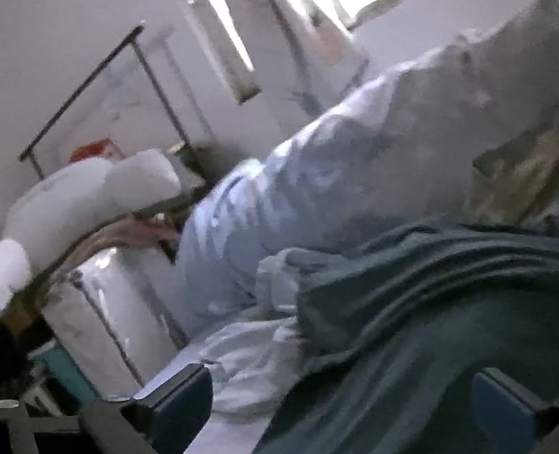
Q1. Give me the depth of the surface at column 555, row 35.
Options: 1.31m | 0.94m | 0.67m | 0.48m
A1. 0.67m

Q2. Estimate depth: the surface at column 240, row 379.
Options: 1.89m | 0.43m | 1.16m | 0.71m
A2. 0.71m

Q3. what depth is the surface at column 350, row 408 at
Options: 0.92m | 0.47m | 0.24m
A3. 0.47m

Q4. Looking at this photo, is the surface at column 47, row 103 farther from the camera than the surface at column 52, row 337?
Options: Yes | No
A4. Yes

